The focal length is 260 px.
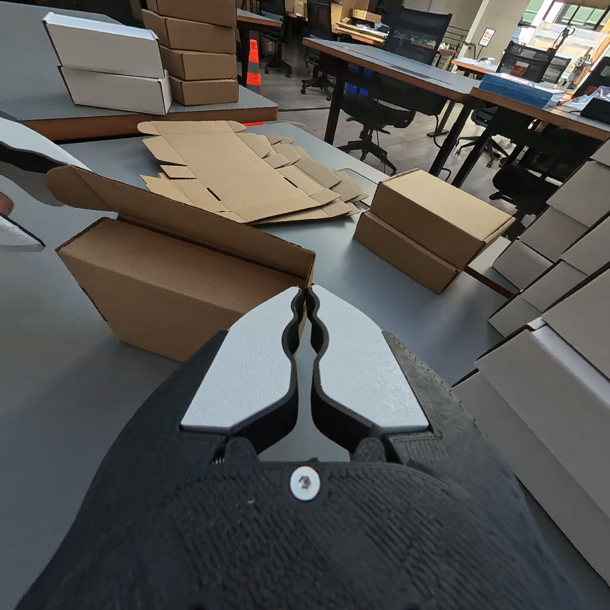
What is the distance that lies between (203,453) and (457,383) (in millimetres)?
247

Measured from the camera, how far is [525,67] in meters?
2.54

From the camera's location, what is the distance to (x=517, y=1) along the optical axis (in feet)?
15.41

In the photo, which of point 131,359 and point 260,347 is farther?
point 131,359

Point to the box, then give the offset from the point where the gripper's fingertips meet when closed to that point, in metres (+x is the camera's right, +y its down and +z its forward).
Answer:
(171,284), offset (-0.078, -0.004, 0.005)

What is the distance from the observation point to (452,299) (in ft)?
1.13

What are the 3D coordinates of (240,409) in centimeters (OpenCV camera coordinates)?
(-1.7, 2.8, 6.8)

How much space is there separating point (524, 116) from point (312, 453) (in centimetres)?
170.0

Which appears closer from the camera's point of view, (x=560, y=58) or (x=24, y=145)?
(x=24, y=145)

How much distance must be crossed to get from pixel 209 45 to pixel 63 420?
0.73 m

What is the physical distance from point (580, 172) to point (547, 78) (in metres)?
5.10

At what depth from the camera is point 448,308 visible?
33.1 centimetres

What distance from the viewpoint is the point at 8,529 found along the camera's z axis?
0.482 feet

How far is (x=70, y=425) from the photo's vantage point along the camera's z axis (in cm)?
18.3

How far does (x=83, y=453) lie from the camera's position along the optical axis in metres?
0.17

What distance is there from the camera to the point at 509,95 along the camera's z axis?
3.771 ft

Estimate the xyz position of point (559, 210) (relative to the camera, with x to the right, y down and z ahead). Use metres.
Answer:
(0.316, -0.117, 0.319)

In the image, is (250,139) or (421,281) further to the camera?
(250,139)
